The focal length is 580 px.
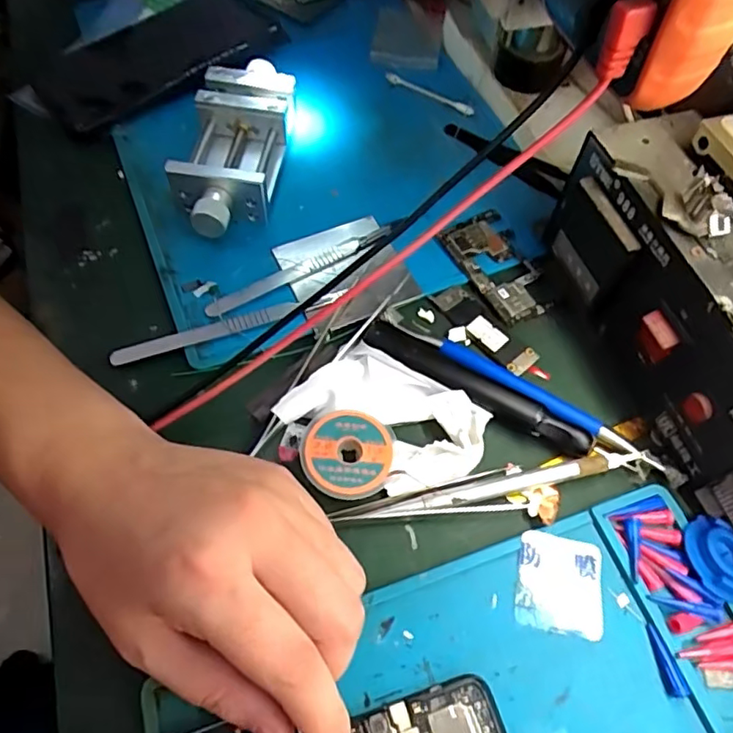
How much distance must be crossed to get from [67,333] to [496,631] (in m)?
0.256

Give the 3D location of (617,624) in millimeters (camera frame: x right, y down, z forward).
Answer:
(108, 111, 249)

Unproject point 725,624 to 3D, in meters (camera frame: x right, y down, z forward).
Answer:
(0.151, 0.109, 0.244)

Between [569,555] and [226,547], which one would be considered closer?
[226,547]

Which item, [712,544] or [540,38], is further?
[540,38]

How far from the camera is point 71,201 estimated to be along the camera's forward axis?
0.363 meters

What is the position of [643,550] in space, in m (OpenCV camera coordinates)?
(0.125, 0.083, 0.262)

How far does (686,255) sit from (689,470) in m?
0.101

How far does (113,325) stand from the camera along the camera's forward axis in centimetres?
31.0

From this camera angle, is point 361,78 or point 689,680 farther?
point 361,78

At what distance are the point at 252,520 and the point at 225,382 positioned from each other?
3.38 inches

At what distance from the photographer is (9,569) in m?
0.959

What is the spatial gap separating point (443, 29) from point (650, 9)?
284 mm

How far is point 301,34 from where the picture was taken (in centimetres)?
45.0

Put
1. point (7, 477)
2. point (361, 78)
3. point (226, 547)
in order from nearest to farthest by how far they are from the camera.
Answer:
point (226, 547)
point (7, 477)
point (361, 78)

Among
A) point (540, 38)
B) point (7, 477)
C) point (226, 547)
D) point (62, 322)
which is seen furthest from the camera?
point (540, 38)

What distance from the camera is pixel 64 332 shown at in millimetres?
306

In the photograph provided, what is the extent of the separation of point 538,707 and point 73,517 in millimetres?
196

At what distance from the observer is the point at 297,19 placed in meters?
0.455

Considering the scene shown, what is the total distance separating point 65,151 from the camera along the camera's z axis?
38.6cm

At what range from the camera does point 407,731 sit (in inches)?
8.70

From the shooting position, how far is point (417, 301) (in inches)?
12.88

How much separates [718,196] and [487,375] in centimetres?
12.6
